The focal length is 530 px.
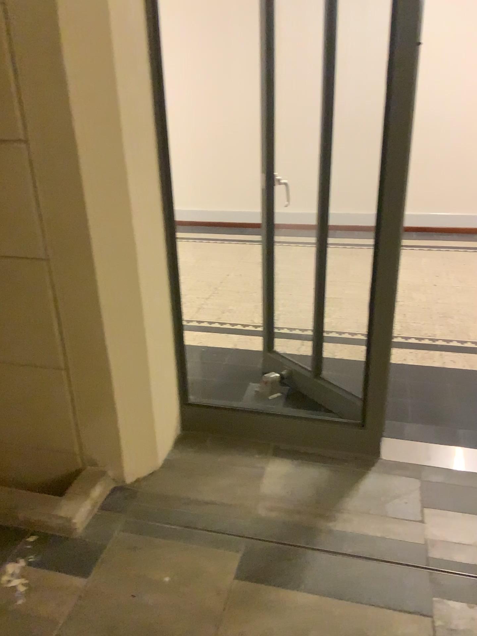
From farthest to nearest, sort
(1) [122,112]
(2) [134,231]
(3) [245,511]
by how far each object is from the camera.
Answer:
(3) [245,511] > (2) [134,231] > (1) [122,112]

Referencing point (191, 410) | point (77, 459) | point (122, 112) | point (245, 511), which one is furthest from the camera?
point (191, 410)

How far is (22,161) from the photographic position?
171 centimetres

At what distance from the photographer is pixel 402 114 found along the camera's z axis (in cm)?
174

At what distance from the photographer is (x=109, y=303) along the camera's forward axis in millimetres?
1863

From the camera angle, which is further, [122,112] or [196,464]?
[196,464]

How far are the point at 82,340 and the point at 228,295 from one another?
91.1 inches

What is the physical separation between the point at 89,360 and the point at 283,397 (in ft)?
3.42

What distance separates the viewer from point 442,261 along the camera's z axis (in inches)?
186

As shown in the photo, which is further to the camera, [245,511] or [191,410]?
[191,410]

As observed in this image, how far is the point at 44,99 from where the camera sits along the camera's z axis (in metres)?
1.62

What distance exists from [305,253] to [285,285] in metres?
0.23

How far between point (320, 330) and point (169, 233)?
0.89 m

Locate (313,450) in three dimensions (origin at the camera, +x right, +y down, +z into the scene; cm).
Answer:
(33, 60, 227)

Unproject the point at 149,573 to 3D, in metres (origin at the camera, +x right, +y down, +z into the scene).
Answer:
(-0.29, 0.85, 1.71)

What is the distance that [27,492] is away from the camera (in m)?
2.06

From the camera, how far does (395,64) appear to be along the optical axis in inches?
66.0

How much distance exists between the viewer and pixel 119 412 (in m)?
2.00

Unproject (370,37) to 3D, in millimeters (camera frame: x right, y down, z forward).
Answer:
(432, -892, 1718)

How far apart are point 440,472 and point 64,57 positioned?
1993 millimetres

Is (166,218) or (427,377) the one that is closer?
(166,218)

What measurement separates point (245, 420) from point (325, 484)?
0.47 meters

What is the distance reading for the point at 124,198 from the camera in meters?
1.78
